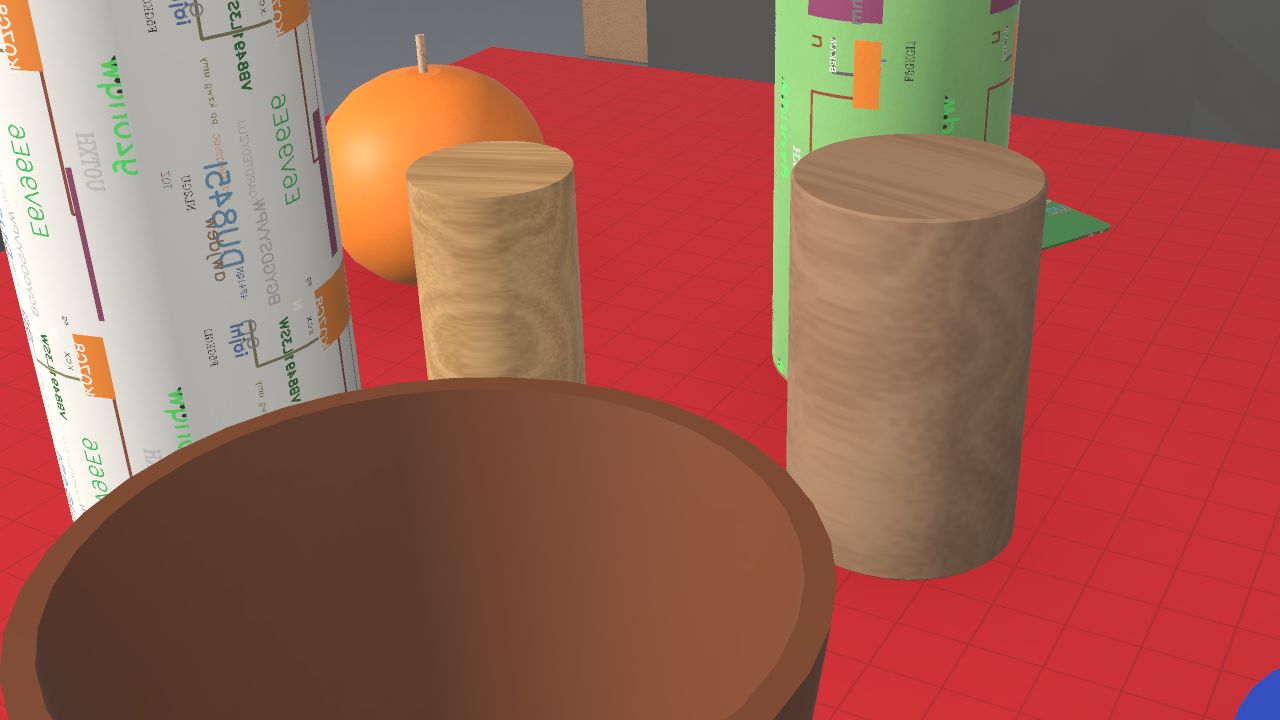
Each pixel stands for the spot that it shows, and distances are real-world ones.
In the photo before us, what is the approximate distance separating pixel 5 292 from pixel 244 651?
0.298 metres

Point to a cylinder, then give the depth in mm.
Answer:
[912,346], 264 mm

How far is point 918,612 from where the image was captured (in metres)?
0.279

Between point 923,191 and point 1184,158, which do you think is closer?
point 923,191

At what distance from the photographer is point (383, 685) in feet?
0.601

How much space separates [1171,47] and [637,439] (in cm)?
56.5

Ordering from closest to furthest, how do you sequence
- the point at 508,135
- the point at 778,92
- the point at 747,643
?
the point at 747,643 → the point at 778,92 → the point at 508,135

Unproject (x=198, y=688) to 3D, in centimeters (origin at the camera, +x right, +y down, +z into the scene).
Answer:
(-4.9, 3.7, 16.4)

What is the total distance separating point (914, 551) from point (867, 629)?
2.0 centimetres

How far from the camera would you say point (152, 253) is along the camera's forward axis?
21.9 cm

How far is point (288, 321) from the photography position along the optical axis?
0.772 ft

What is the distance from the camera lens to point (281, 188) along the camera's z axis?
22.7cm

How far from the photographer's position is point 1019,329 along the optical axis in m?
0.271

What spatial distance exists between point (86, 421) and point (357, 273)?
7.89 inches

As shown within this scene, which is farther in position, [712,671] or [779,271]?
[779,271]

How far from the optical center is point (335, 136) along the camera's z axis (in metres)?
0.395

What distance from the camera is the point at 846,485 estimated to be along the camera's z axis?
0.283m

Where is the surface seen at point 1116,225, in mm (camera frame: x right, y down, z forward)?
(145, -41, 446)
